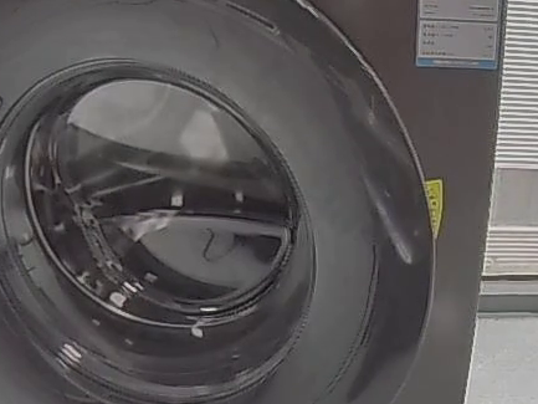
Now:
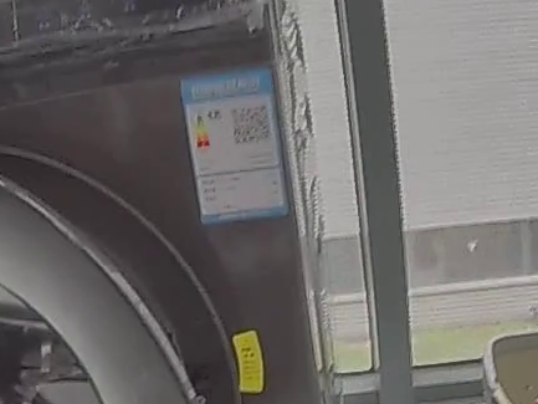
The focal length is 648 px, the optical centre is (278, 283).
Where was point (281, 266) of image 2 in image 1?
[478, 119]
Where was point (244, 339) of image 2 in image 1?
[432, 187]
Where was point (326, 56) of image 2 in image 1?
out of view
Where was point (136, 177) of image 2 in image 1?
[357, 11]
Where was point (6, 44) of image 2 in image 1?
out of view
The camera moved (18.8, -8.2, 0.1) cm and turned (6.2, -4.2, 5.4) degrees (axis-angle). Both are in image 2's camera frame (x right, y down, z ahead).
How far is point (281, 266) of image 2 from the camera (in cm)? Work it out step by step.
In image 1: (478, 119)
Lens distortion: too large to triangulate
Depth ≈ 50.5 cm
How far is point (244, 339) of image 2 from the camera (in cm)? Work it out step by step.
In image 1: (432, 187)
Lens distortion: small
Without the rotation = (432, 187) rotated by (-6.2, 4.2, -5.4) degrees = (474, 240)
Disparity in x = 474 - 244 = 230 px
Pixels from centre = 474 - 278 = 196 px
Depth = (focal length × move right - pixels from centre × move ahead) / disparity = (648 × 18.8 - 196 × 0.1) / 230 = (12182.4 - 19.6) / 230 = 12162.8 / 230 = 52.9 cm
